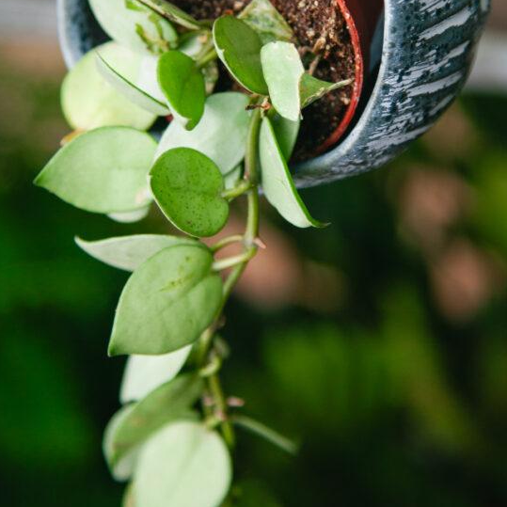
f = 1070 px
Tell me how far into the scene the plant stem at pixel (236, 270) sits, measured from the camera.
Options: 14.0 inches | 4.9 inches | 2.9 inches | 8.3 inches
14.0 inches
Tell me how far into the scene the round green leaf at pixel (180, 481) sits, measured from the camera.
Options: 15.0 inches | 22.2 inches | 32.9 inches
15.0 inches
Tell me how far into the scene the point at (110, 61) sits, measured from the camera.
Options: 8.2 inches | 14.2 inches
14.2 inches
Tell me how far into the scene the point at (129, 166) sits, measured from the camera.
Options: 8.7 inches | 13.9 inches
13.9 inches
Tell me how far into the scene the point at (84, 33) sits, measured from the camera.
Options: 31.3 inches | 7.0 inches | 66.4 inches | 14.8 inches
14.8 inches
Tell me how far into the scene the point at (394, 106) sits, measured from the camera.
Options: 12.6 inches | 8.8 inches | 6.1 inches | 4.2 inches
12.6 inches
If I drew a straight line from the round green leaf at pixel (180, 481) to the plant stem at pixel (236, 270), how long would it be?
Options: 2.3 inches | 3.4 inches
3.4 inches
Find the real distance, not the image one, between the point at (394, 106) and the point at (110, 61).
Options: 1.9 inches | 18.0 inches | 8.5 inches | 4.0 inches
4.0 inches
